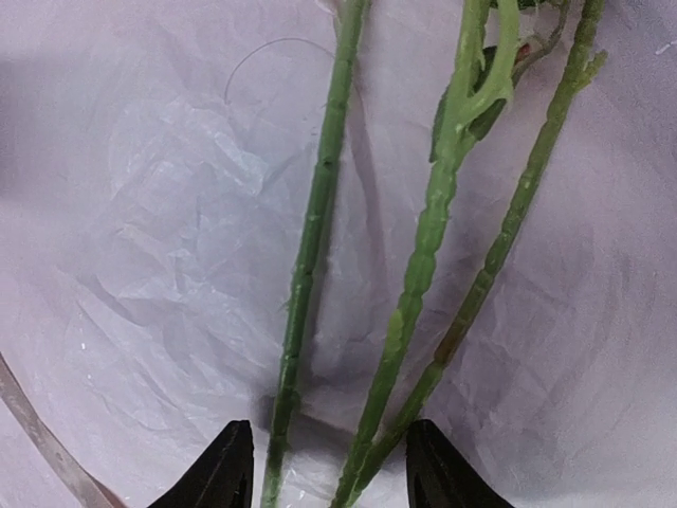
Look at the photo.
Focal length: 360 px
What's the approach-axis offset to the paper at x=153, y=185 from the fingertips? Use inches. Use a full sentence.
Along the gripper's pointing direction, the paper at x=153, y=185 lies ahead of the fingertips by 1.2 inches.

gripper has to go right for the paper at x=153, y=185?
No

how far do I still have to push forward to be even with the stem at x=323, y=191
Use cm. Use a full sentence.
In the gripper's forward direction, the gap from the tips to the stem at x=323, y=191 measures 2.5 centimetres.

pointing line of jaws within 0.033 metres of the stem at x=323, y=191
No

